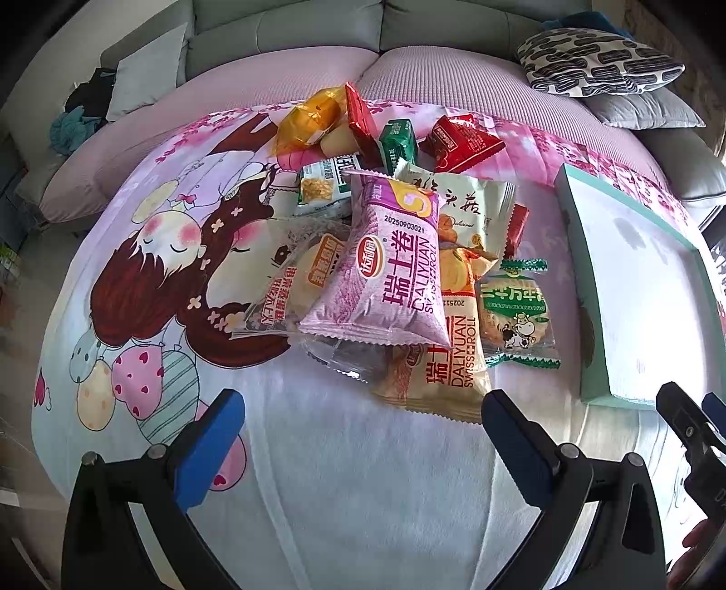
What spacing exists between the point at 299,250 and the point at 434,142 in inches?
6.62

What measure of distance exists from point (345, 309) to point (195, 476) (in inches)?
3.27

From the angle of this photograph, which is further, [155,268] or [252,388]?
[155,268]

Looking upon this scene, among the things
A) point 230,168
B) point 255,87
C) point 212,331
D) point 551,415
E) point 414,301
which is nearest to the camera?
point 414,301

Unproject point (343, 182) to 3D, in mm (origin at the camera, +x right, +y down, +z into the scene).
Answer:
(-14, -100, 198)

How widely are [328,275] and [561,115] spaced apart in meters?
0.54

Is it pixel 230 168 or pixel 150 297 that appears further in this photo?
pixel 230 168

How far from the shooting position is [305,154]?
252 millimetres

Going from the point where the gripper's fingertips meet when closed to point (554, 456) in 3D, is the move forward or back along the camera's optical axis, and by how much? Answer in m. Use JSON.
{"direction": "back", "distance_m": 0.072}

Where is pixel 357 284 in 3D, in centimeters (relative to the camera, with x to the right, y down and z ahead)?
(-0.2, -1.1, 11.1)

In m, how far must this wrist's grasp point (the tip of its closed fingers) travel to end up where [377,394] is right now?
0.03

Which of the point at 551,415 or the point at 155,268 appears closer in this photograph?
the point at 551,415

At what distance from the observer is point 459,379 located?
0.411ft

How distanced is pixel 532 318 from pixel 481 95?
0.42m

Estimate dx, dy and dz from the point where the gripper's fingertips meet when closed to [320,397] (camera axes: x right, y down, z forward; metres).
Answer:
(-0.024, 0.015, 0.026)

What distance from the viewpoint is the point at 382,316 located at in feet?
0.37

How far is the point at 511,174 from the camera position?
0.23 meters

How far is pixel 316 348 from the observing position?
0.472 ft

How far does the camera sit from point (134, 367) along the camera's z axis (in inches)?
6.40

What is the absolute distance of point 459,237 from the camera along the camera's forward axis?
16.3cm

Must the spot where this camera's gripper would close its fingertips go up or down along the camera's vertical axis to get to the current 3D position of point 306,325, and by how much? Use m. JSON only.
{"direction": "up", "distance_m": 0.029}

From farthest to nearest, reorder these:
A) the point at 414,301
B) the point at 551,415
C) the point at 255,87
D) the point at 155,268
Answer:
the point at 255,87 > the point at 155,268 > the point at 551,415 > the point at 414,301

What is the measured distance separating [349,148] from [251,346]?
0.20 m

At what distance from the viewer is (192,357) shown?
169 mm

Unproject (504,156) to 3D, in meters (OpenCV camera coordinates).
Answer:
(0.161, -0.176, 0.248)

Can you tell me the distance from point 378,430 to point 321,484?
46 millimetres

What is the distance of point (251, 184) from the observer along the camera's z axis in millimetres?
233
